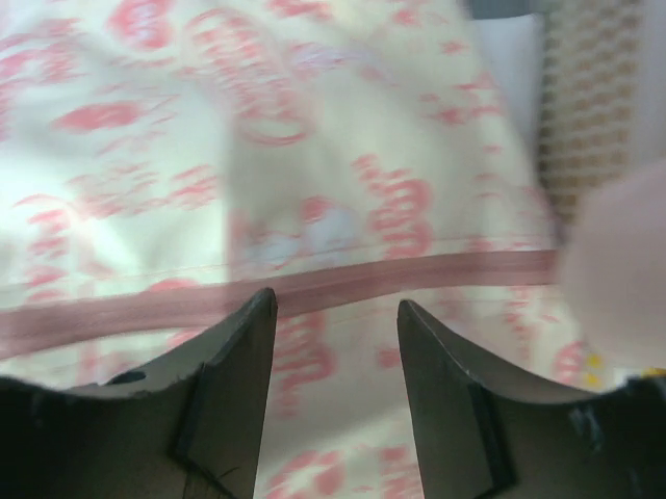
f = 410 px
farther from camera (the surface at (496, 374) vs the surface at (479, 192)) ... The surface at (479, 192).
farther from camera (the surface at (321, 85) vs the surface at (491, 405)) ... The surface at (321, 85).
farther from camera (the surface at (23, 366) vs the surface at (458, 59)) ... The surface at (458, 59).
